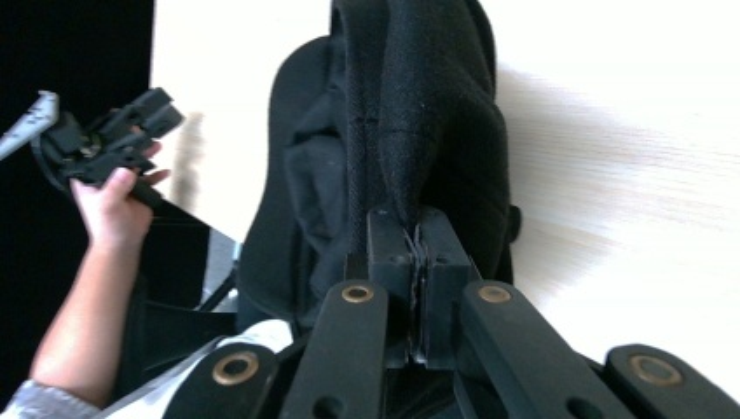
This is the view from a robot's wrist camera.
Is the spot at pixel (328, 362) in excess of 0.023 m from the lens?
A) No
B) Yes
B) Yes
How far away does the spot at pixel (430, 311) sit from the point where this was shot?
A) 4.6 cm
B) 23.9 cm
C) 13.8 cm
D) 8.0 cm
D) 8.0 cm
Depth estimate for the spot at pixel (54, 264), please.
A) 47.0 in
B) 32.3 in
A) 47.0 in
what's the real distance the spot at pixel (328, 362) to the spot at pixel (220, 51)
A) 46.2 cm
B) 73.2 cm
A) 46.2 cm
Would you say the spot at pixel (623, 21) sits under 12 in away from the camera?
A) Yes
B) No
A) Yes
